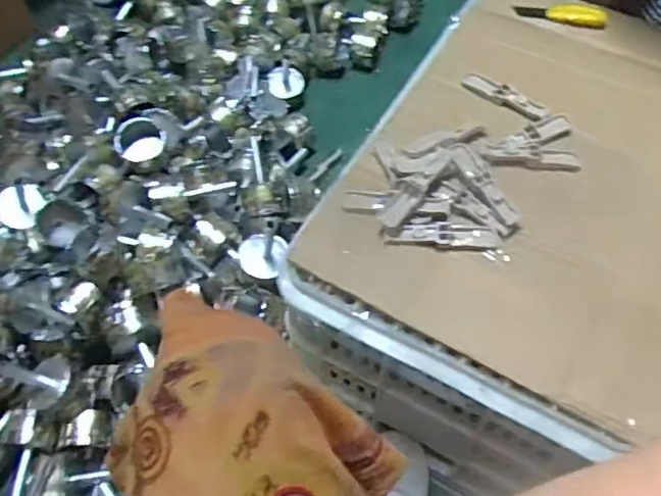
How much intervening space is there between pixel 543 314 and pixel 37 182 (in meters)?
0.633

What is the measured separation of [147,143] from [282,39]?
1.351ft

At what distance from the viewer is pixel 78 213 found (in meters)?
0.795

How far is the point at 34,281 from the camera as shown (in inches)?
28.81

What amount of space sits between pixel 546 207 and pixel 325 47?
0.658 metres

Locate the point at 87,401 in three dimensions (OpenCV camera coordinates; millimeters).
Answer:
(-288, 182, 734)

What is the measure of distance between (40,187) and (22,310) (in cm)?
17.3

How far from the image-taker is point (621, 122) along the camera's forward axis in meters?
0.644

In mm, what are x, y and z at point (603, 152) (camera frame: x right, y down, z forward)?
(273, -95, 620)

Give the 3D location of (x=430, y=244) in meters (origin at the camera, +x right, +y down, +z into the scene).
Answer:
(0.090, -0.003, 0.558)

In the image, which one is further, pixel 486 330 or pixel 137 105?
pixel 137 105

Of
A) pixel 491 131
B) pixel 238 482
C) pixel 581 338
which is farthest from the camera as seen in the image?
pixel 491 131

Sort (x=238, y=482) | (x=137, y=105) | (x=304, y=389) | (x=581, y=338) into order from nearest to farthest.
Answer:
(x=238, y=482), (x=304, y=389), (x=581, y=338), (x=137, y=105)

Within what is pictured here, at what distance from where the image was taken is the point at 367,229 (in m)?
0.562

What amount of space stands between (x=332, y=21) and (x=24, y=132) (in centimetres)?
56.7

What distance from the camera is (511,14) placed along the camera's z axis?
74.8cm

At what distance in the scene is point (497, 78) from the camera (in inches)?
27.25

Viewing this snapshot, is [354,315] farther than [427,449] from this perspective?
No

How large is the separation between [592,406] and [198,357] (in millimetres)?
326

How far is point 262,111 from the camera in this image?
1035mm

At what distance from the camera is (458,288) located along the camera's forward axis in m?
0.543

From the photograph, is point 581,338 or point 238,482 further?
point 581,338

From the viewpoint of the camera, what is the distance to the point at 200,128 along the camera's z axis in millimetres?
874
